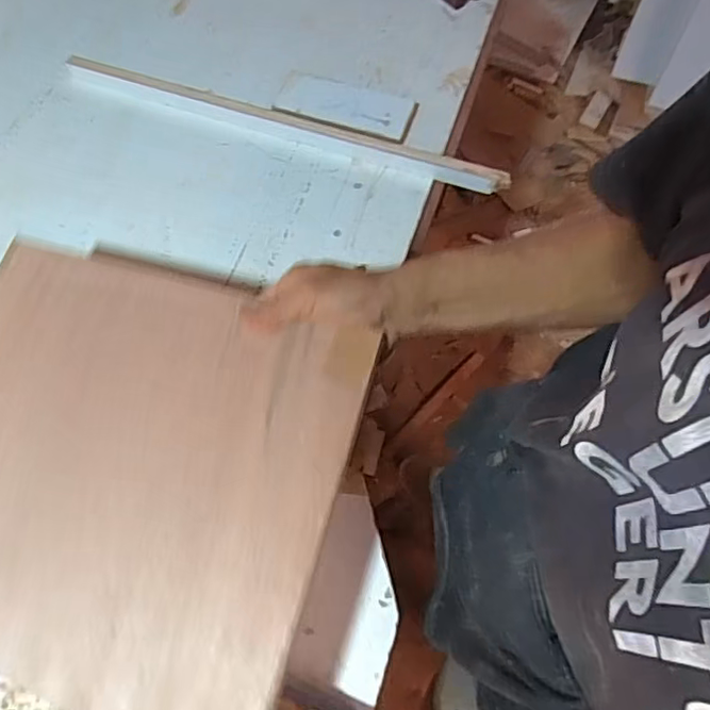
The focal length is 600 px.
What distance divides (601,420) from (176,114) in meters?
0.650

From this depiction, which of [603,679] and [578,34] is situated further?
[578,34]

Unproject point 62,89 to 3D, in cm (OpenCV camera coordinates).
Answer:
(-40.5, -36.5, 74.6)

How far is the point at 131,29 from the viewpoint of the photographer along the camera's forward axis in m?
0.849

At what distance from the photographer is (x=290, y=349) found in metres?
0.466

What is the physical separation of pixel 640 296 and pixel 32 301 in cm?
50.9

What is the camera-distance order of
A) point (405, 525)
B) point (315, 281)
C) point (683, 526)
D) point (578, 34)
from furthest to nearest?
point (578, 34), point (405, 525), point (315, 281), point (683, 526)

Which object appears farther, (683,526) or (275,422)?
(275,422)

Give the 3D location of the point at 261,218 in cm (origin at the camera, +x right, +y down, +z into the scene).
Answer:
(-11.2, -16.3, 68.4)

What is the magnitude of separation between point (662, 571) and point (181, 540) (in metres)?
0.299

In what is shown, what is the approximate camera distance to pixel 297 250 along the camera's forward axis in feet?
2.211

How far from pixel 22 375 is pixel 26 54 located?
23.94 inches

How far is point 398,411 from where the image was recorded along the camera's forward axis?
1386 millimetres

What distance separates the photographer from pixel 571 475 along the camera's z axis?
386mm

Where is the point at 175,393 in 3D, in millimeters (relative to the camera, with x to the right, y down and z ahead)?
(-148, 29, 484)

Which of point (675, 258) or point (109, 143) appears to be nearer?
point (675, 258)

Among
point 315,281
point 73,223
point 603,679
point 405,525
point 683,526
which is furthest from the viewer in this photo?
point 405,525

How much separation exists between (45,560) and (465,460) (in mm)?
381

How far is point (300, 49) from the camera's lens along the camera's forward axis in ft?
2.468

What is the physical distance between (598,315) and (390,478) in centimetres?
92.2

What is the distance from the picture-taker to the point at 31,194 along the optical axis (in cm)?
68.1

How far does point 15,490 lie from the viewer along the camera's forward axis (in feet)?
1.529

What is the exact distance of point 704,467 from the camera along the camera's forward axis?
10.03 inches
